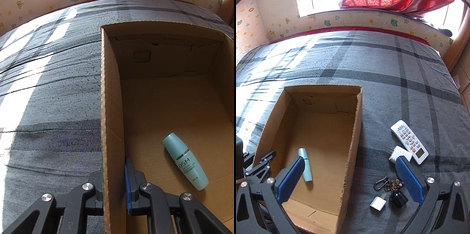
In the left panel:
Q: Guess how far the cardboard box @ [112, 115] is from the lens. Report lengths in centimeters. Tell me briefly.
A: Looks like 10 cm.
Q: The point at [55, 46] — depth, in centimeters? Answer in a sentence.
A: That's 36 cm.
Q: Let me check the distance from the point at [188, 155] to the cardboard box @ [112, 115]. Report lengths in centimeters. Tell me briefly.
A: Close to 11 cm.
